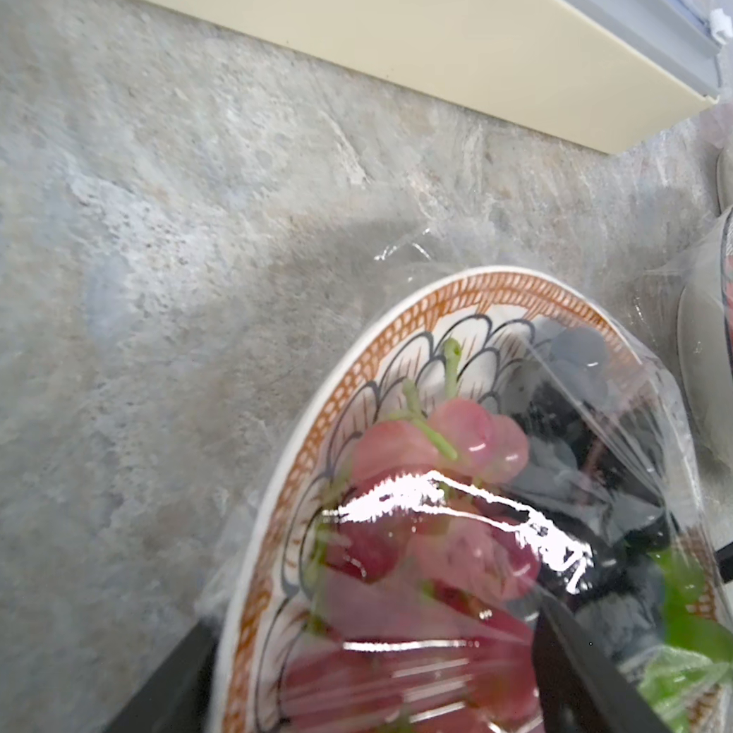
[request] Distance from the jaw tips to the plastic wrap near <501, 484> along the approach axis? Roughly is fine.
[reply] 0.03 m along the approach axis.
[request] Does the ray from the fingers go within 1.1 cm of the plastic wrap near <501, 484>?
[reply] No
